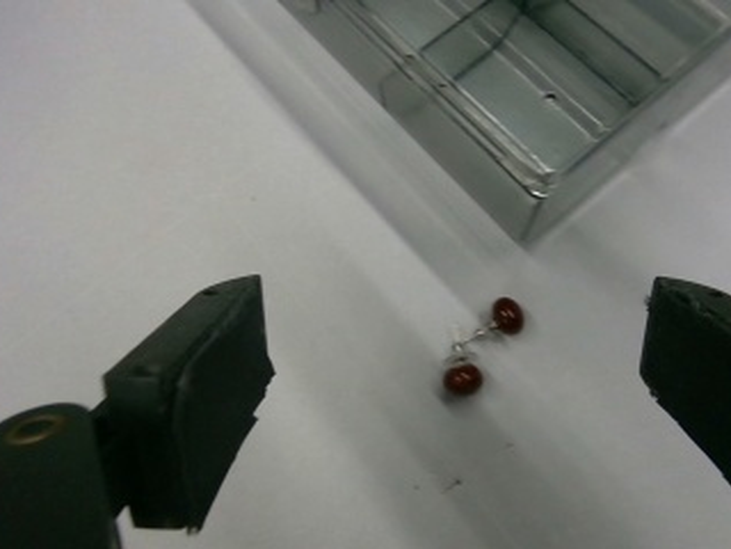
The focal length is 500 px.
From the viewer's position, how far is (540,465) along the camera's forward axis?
135 mm

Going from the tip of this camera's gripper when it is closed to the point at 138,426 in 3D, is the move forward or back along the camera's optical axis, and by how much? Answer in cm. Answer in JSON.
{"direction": "back", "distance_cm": 4.5}

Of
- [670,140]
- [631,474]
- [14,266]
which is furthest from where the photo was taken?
[14,266]

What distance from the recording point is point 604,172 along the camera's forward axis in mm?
149

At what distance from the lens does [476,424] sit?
0.140m

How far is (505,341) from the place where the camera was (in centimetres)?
14.6

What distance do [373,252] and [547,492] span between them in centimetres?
8.7

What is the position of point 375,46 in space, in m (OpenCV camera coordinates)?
(0.003, -0.060, 0.131)

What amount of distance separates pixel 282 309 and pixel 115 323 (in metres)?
0.055

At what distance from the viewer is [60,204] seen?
0.183m

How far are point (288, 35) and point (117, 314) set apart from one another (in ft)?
0.385

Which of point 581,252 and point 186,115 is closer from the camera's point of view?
point 581,252

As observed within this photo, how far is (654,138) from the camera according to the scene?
0.516 ft

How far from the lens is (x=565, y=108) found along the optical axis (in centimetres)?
16.3

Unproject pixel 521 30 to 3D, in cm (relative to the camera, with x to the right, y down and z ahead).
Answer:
(5.6, -8.7, 17.3)

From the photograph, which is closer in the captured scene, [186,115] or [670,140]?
[670,140]

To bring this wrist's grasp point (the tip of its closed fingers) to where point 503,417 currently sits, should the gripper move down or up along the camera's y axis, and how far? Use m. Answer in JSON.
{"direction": "down", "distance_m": 0.033}

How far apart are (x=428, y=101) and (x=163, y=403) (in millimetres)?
94

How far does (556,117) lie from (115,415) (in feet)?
0.506

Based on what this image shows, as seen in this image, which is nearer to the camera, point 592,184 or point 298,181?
point 592,184

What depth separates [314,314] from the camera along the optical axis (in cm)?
15.7

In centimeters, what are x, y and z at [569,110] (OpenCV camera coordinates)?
(7.0, -5.6, 16.3)

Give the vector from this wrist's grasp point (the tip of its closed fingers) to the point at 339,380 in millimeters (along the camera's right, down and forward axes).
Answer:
(-27, 24, 39)

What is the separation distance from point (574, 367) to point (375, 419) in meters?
0.060

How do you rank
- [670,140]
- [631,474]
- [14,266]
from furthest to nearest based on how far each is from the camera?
[14,266]
[670,140]
[631,474]

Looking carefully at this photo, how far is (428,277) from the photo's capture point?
0.509ft

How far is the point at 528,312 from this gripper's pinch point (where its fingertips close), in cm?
4.7
